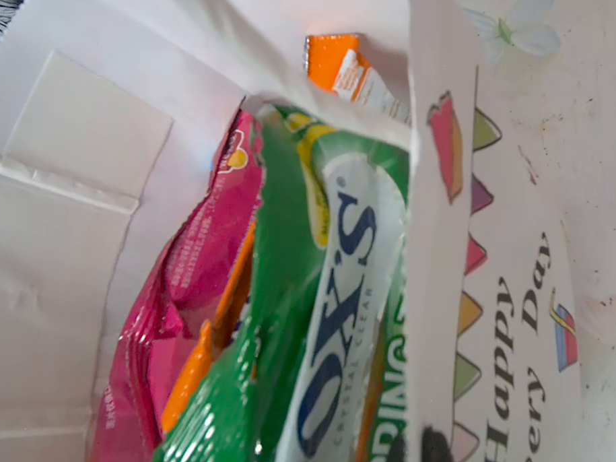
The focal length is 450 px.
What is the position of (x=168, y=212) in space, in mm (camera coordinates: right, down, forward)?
(-62, -9, 240)

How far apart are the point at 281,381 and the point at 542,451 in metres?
0.09

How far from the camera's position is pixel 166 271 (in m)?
0.22

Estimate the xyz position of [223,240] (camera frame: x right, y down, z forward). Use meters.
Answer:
(-0.033, 0.003, 0.212)

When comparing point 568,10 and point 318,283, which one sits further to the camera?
point 568,10

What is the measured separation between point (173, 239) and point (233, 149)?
0.05 metres

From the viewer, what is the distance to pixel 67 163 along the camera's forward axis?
0.754 ft

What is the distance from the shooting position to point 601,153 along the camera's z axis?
30.3cm

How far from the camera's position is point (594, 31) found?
333 mm

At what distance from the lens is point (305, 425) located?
109mm

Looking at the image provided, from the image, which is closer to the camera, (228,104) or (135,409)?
(135,409)

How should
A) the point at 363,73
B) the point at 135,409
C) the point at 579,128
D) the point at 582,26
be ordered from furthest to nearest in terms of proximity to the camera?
the point at 582,26
the point at 579,128
the point at 135,409
the point at 363,73

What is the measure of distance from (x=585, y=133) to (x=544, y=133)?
0.105ft

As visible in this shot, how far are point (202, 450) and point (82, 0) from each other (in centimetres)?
17.0

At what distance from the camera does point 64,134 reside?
0.744 feet

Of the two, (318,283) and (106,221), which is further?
(106,221)

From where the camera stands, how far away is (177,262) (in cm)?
22.3

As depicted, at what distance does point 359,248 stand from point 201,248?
0.11 meters

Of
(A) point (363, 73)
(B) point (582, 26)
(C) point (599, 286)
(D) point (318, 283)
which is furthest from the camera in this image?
(B) point (582, 26)

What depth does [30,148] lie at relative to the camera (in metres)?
0.23

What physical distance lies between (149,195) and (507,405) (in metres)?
0.19

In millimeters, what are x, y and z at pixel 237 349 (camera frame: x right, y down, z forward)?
(-15, 26, 117)

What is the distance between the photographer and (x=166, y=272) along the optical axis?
8.81 inches
